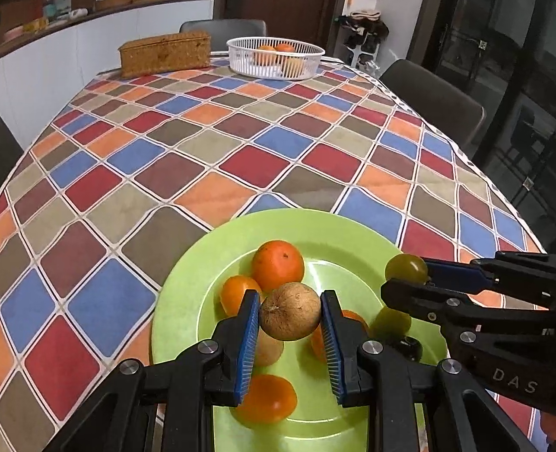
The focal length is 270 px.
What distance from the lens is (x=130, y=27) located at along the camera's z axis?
1.099 metres

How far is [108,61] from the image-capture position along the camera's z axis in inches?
47.63

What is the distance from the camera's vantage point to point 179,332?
16.2 cm

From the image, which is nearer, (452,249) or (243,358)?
(243,358)

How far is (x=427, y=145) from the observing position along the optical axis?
0.442 metres

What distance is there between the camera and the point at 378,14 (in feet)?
4.675

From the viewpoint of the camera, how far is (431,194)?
0.328m

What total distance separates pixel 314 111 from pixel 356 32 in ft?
5.484

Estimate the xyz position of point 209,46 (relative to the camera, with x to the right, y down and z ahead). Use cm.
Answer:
(-19.2, -48.7, 58.6)

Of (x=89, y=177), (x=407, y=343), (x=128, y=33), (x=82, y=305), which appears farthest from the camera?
(x=128, y=33)

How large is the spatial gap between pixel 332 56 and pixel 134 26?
1527 millimetres

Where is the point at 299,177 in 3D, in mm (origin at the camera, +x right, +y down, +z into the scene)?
(26, -57, 313)

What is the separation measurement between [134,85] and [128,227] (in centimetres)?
49.3

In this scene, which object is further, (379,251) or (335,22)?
(335,22)

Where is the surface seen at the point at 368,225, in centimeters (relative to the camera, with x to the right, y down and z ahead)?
(9.6, -0.1, 27.2)

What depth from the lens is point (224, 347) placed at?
8.2 centimetres

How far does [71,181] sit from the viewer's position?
27.6cm

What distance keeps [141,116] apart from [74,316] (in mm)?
361

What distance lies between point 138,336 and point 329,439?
154 mm

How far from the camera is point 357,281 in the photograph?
0.711 feet

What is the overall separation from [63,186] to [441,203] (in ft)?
1.699

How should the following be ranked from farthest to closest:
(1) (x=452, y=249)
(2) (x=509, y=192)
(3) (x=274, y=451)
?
1. (2) (x=509, y=192)
2. (1) (x=452, y=249)
3. (3) (x=274, y=451)

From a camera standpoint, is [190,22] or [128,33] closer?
[190,22]
